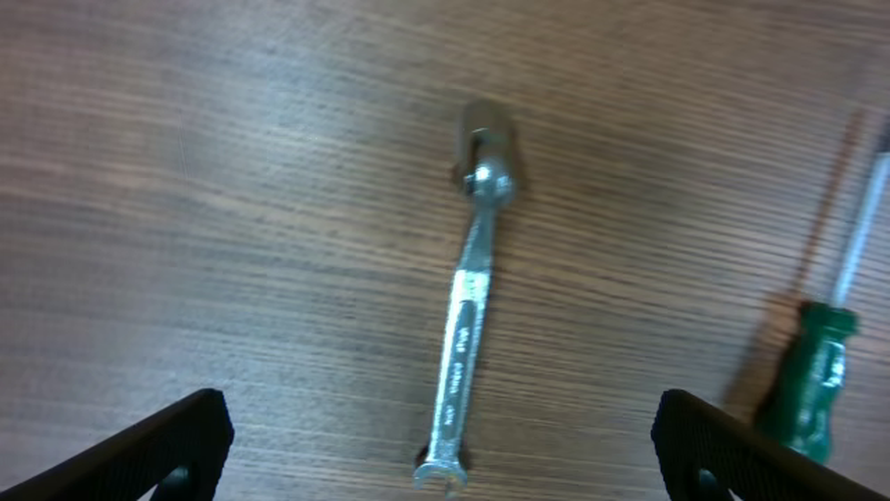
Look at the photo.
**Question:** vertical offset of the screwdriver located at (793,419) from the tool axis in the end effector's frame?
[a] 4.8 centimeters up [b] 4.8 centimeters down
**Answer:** b

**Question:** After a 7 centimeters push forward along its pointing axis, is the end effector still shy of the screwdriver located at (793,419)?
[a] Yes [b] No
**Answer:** b

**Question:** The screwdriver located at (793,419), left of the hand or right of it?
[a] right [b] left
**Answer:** a

